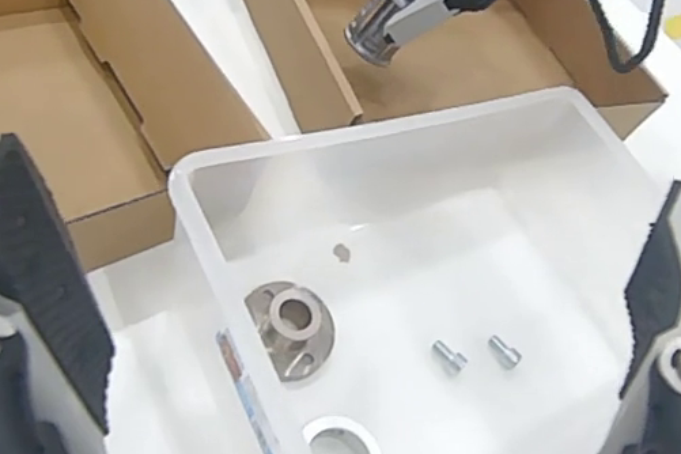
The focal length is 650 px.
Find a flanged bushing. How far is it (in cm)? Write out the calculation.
Pixel: (290, 325)
Edge pixels: (273, 281), (316, 371)
Size in pixels = √((316 - 273)² + (371 - 281)²) = 100 px
Actual size ≈ 5.6 cm
Distance = focal length × actual size / size in pixels = 650 × 5.6 / 100 = 36.4 cm
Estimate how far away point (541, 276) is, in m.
0.470
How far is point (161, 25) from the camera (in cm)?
41.3
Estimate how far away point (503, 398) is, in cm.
39.7
